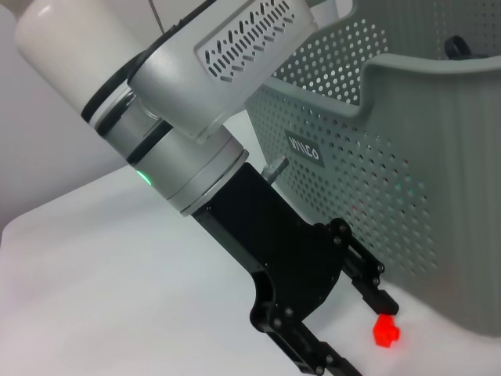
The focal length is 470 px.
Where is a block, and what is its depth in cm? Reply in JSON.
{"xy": [384, 331], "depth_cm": 31.9}
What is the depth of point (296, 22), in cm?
23.1
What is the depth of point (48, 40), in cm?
23.5
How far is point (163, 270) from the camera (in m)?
0.473
